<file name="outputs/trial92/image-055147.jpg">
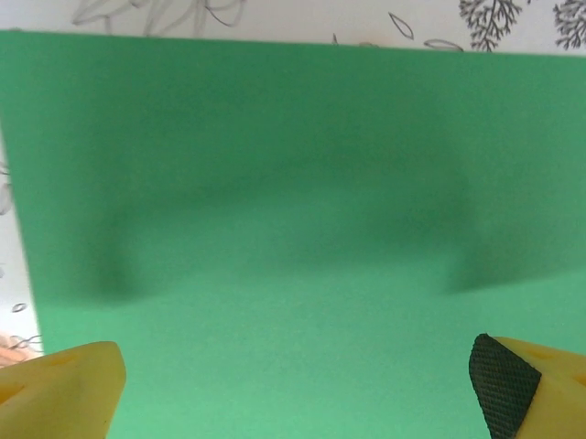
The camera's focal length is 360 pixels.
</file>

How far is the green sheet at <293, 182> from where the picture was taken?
I'd estimate 10.0 cm.
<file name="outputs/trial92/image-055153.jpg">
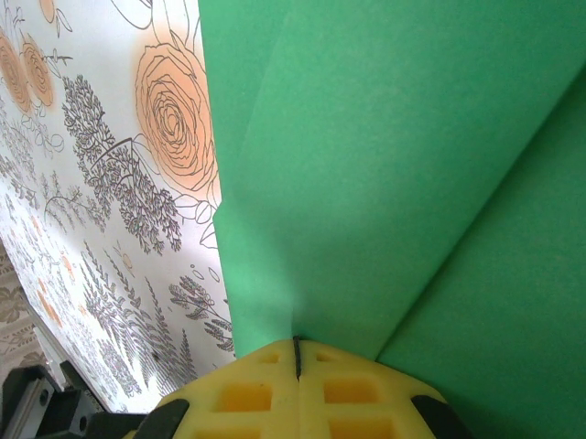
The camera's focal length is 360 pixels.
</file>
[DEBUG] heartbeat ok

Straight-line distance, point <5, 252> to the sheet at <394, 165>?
Best guess: 70.5 cm.
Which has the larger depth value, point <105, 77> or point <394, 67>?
Point <105, 77> is further away.
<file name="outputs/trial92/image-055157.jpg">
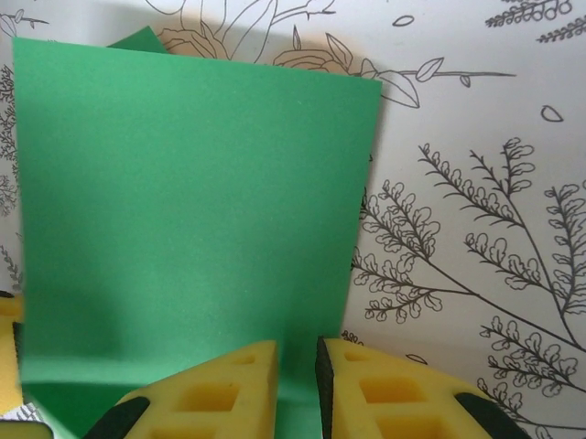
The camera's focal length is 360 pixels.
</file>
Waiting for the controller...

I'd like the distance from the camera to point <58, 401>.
The depth is 10.5 cm.
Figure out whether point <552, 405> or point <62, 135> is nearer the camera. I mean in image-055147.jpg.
It's point <552, 405>.
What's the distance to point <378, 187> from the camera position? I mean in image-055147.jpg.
That's 10.1 cm.
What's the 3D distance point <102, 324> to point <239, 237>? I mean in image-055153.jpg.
Roughly 20.7 cm in a straight line.
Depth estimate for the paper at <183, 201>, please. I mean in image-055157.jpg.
I'd say 9.0 cm.
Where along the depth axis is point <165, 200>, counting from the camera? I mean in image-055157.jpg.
It's 9.1 cm away.
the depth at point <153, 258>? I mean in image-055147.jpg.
The camera is 10.5 cm from point <153, 258>.
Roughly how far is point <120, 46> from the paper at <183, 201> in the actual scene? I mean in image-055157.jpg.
Approximately 5.0 cm.
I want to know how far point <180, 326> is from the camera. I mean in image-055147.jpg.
11.2 cm from the camera.
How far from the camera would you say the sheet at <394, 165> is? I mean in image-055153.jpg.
5.6 cm or so.
